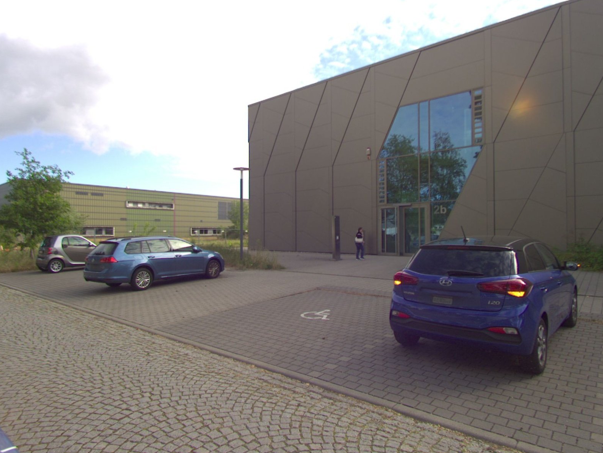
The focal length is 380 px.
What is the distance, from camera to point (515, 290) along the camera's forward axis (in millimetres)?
4188

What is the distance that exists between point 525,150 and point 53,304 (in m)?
17.5

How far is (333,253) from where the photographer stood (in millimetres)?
21862

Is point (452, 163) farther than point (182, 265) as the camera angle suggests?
Yes

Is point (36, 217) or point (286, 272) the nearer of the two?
point (286, 272)

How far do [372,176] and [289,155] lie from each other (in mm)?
6035

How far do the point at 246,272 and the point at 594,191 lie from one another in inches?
523

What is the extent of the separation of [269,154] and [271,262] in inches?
461

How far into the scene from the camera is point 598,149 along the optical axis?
48.2 ft

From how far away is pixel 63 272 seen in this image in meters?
16.1

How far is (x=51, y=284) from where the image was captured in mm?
12333

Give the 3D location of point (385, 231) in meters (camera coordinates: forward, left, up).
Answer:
(19.78, -4.28, -0.23)

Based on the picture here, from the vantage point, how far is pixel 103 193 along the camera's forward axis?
230ft

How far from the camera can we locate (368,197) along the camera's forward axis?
67.1 feet

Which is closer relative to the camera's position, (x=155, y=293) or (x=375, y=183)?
(x=155, y=293)

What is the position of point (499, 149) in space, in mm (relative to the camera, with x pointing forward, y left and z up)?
(16703, -8389, 3191)

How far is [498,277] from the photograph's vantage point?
4242 mm

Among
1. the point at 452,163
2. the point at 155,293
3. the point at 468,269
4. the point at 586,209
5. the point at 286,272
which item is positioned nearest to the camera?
the point at 468,269

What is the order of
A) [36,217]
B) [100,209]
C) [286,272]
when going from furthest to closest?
[100,209], [36,217], [286,272]

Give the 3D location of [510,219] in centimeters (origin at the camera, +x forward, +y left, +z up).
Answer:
(1645, -869, 27)

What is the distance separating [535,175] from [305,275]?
10.4 metres

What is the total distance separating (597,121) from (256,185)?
17.8 metres

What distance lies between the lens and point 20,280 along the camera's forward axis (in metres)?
13.7
